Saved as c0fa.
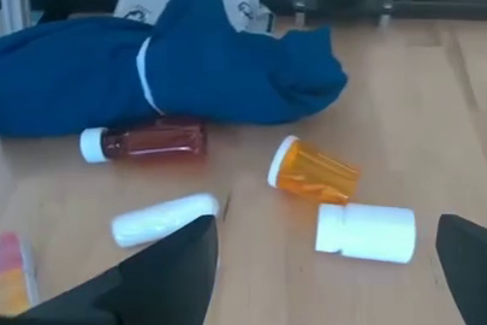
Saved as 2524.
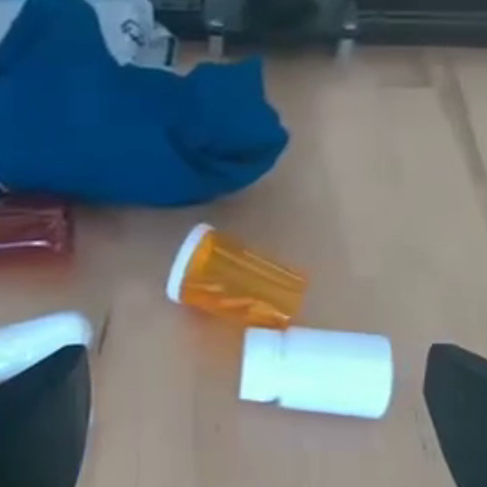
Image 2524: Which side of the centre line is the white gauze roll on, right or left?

Left.

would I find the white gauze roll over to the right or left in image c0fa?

Left.

